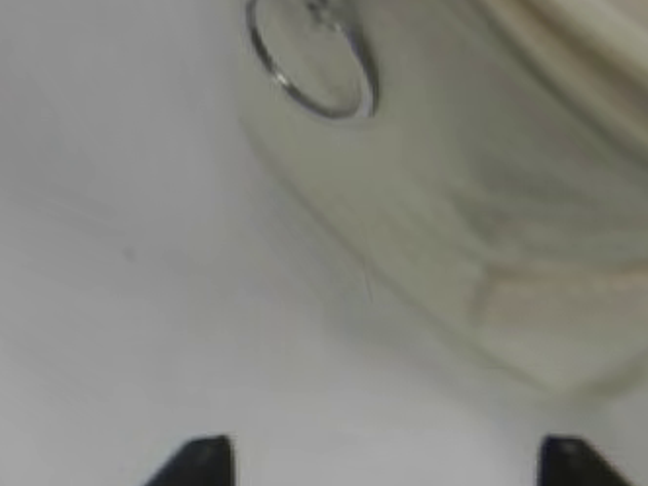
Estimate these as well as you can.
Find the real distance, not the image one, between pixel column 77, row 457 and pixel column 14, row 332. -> about 0.033 m
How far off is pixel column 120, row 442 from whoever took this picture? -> about 0.208 m
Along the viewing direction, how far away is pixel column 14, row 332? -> about 0.218 m
